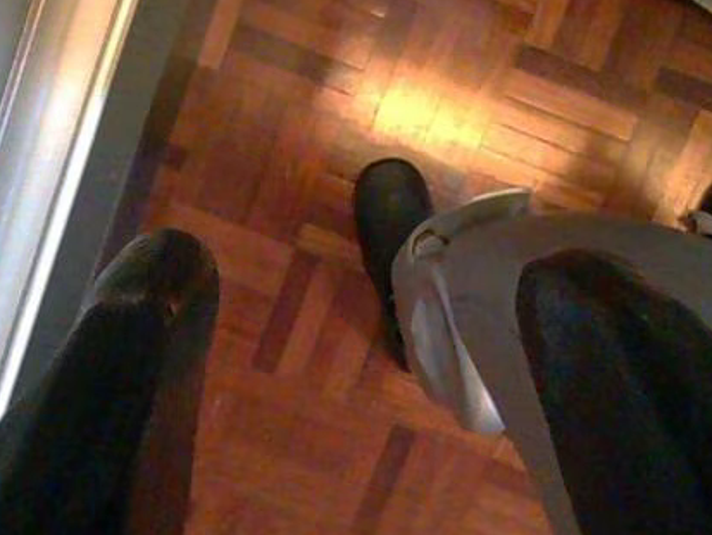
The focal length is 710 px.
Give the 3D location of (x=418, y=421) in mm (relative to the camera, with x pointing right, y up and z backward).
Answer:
(57, -145, -666)

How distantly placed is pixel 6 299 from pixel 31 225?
5.9 centimetres

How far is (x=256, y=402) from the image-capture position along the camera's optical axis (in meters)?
0.657

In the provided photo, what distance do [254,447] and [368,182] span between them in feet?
0.898

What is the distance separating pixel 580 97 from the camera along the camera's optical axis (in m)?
0.612

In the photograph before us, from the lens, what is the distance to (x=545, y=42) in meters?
0.603

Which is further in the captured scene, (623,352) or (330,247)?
(330,247)

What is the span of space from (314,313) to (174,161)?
18.6 cm

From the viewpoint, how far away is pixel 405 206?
608mm

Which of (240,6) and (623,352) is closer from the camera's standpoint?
(623,352)

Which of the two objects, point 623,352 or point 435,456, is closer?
point 623,352

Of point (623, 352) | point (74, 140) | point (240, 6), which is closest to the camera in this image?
point (623, 352)

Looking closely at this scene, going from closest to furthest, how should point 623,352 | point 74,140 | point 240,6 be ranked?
point 623,352 → point 74,140 → point 240,6

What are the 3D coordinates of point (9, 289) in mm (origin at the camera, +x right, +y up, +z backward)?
(-250, -16, -489)

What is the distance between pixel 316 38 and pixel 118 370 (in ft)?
1.867

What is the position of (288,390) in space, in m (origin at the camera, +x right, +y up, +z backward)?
(-0.064, -0.116, -0.655)

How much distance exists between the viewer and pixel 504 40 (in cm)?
60.2

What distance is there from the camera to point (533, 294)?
0.334 ft

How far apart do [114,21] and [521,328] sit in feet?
1.442

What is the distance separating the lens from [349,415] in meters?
0.662

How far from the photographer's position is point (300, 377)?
652 mm

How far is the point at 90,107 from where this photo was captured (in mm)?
476

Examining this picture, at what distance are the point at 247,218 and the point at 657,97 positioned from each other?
0.376m
